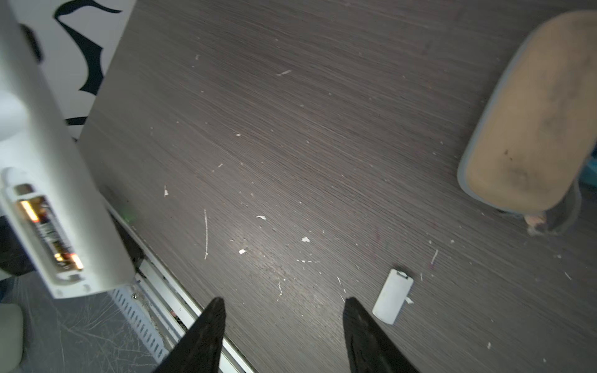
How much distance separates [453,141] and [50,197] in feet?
1.194

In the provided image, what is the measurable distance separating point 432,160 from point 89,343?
69.3 centimetres

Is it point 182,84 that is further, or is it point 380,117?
point 182,84

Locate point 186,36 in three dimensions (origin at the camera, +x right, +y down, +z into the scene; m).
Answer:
(-0.194, -0.280, 0.410)

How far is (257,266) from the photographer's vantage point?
12.56 inches

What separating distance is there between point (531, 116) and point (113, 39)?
0.793 metres

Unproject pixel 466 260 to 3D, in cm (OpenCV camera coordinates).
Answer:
(20.2, 7.5, 23.2)

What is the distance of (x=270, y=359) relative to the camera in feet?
0.983

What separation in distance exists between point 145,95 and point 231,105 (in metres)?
0.222

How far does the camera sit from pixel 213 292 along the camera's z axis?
0.343 meters

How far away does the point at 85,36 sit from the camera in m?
0.487

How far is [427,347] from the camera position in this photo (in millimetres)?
238

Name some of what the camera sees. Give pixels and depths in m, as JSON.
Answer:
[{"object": "batteries", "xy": [48, 232], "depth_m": 0.134}]

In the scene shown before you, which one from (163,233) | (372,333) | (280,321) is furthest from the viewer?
(163,233)

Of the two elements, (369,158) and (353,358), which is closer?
(353,358)

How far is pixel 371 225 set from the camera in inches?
10.57

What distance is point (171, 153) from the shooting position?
0.399m

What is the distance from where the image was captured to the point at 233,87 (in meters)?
0.362
